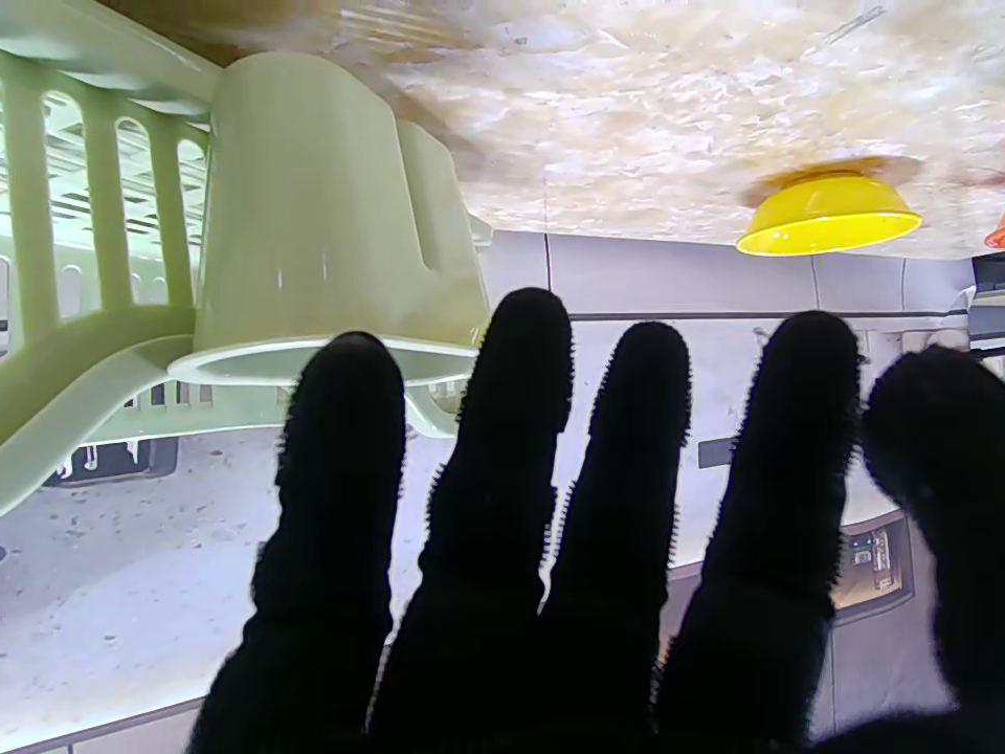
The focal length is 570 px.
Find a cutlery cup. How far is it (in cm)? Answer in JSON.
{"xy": [326, 221], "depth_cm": 17.4}
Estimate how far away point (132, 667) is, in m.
0.486
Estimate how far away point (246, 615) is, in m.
0.526
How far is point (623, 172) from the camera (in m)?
0.461
